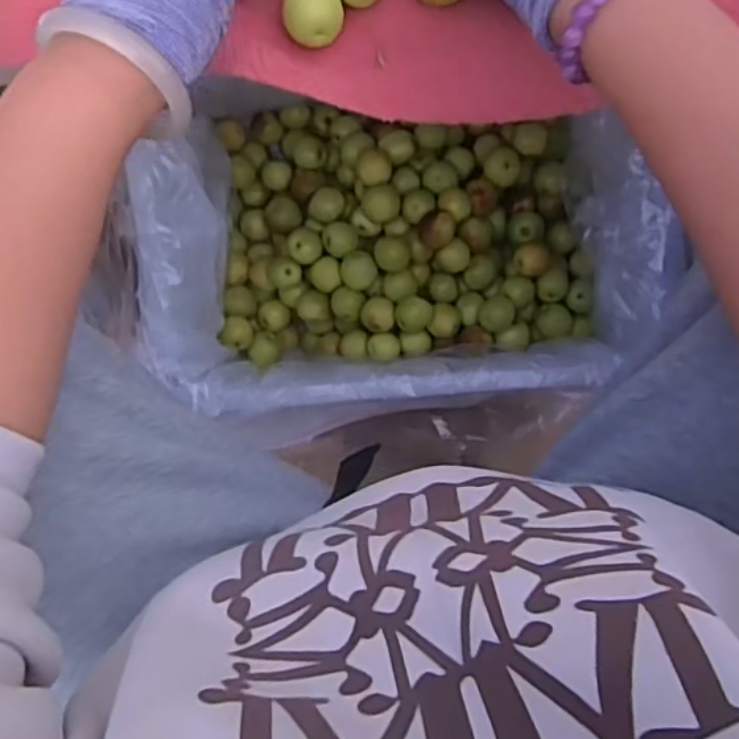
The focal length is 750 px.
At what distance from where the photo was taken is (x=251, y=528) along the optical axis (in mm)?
448

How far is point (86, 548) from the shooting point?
391mm

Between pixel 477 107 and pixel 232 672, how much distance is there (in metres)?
0.348

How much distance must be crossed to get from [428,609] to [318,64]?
12.60 inches

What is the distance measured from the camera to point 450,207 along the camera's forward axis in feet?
2.196

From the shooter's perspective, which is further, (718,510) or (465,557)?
(718,510)

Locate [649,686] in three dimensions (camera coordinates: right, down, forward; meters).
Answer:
(0.079, 0.089, 0.202)

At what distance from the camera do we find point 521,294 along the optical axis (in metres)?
0.681

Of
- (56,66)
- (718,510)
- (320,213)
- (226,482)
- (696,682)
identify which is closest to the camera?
(696,682)

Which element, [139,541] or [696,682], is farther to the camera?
[139,541]

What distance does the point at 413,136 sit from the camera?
68.5cm

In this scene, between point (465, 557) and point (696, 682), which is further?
point (465, 557)

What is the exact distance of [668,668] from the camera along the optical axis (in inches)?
7.98

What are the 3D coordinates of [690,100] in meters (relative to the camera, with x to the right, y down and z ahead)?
(0.135, -0.113, 0.311)

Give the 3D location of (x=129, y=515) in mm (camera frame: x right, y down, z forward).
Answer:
(-128, 78, 408)

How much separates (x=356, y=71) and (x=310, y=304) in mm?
287

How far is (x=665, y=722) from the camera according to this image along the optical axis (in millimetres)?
195

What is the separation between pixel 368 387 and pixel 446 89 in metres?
0.239

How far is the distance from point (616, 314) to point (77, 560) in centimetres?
45.3

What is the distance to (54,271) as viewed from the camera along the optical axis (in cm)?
33.0

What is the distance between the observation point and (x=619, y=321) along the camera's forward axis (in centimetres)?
62.1

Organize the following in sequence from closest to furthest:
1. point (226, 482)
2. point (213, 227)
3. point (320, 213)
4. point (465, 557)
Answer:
point (465, 557) < point (226, 482) < point (213, 227) < point (320, 213)

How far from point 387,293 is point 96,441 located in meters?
0.348
